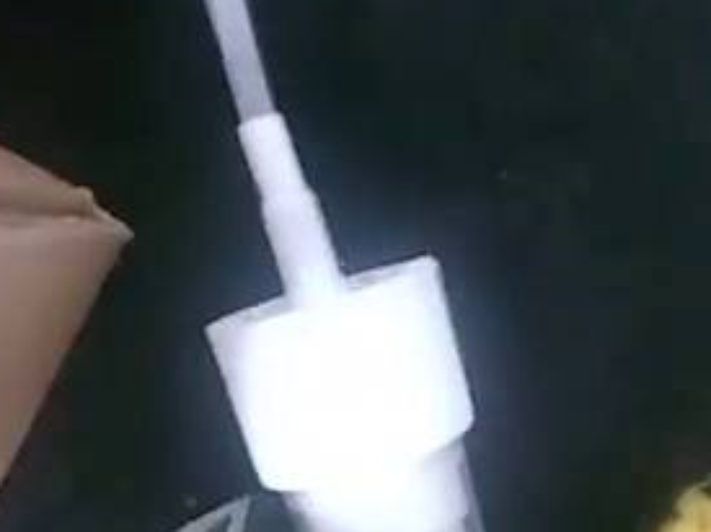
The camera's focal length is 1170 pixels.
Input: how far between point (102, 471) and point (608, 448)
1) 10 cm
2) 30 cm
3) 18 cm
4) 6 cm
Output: 4)
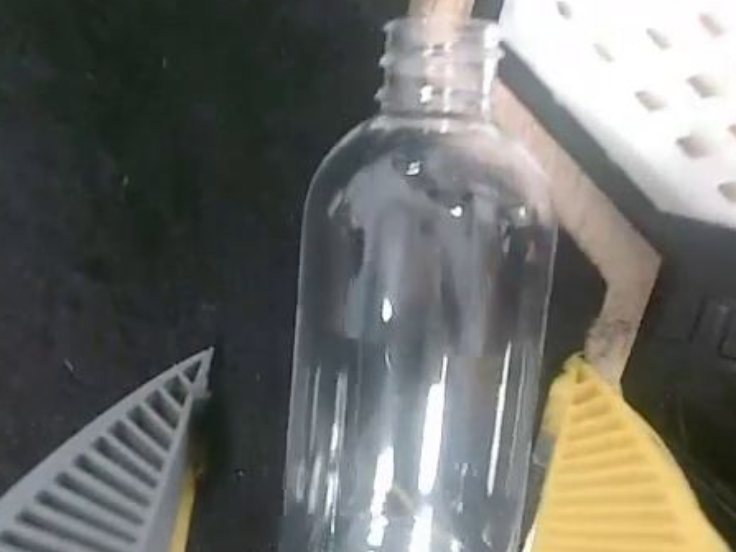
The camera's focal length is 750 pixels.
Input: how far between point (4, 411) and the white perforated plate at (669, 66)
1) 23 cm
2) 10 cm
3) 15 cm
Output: 3)
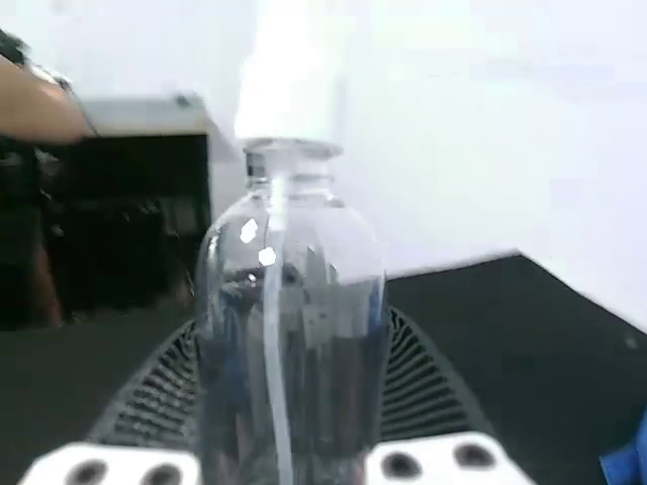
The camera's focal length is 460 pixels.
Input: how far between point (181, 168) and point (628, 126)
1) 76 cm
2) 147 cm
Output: 2)
